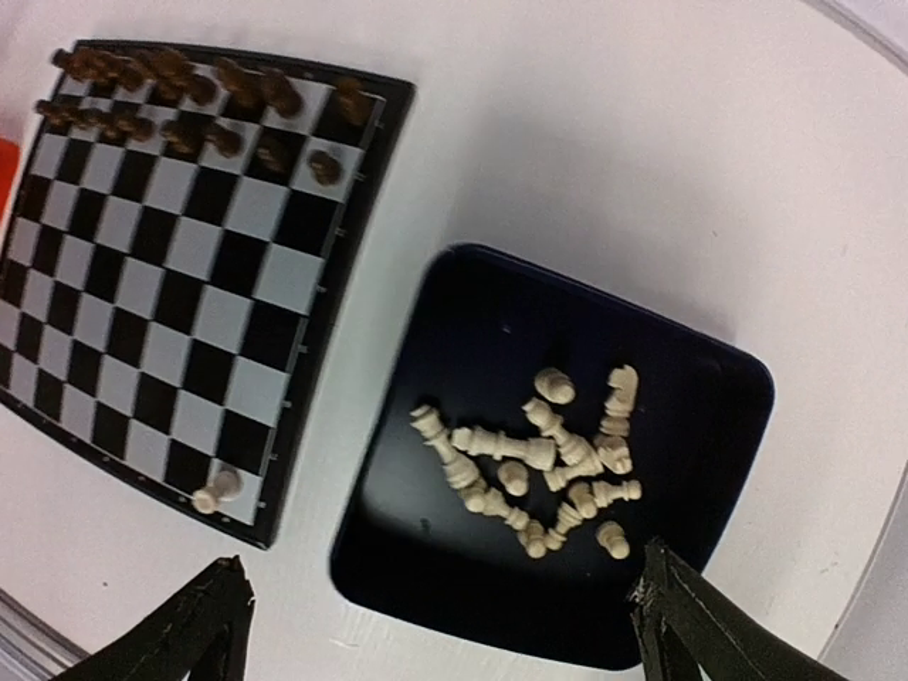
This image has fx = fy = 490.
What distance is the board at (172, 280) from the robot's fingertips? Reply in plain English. Around 24.2 cm, I'd say.
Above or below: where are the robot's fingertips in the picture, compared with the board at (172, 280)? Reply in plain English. In the picture, the robot's fingertips are below the board at (172, 280).
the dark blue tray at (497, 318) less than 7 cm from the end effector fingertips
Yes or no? No.
